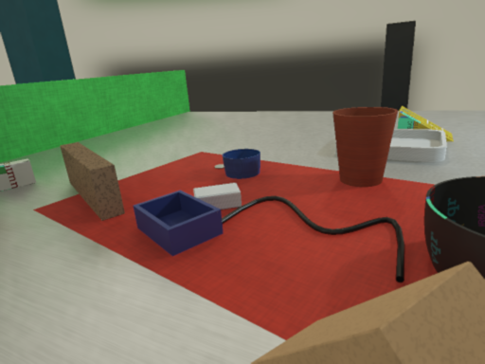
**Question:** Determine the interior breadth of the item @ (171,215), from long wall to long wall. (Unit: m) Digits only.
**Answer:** 0.046

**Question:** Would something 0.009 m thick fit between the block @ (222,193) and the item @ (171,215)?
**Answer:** no

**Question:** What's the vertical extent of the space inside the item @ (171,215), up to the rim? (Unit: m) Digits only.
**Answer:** 0.021

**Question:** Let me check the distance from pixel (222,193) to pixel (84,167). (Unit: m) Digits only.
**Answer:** 0.152

